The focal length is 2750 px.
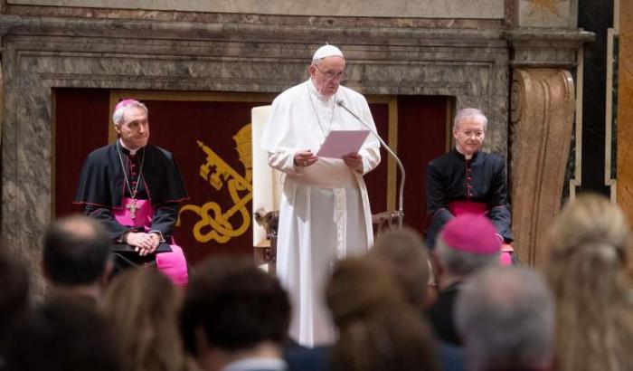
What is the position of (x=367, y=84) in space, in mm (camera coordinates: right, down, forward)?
(345, -681, 18594)

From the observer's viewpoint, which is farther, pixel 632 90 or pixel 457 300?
pixel 632 90

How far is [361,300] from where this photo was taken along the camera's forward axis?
6566 mm

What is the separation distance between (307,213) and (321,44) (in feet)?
11.4

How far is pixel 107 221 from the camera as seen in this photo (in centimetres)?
1470

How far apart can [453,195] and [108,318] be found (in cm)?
860

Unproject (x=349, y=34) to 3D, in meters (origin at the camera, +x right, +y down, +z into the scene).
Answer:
(0.22, -1.01, 18.47)

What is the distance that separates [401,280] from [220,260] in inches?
44.0

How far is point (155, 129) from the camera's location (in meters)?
18.3

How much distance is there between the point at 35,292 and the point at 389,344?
1139cm

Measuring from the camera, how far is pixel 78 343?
5977 millimetres

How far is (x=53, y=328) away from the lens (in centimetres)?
605

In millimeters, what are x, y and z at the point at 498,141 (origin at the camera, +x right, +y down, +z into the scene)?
(1243, -299, 18781)

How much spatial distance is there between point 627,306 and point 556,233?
46 centimetres

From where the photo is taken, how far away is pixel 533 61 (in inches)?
739

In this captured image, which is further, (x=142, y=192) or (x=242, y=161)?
(x=242, y=161)

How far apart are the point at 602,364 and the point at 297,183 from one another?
785cm

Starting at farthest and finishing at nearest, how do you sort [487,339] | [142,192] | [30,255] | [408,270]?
[30,255], [142,192], [408,270], [487,339]

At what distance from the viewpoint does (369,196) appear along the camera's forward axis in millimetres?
18906

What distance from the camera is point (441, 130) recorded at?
19.0 m

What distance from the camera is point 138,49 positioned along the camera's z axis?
1797 cm

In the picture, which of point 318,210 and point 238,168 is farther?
point 238,168

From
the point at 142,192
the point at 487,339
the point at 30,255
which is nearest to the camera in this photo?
the point at 487,339
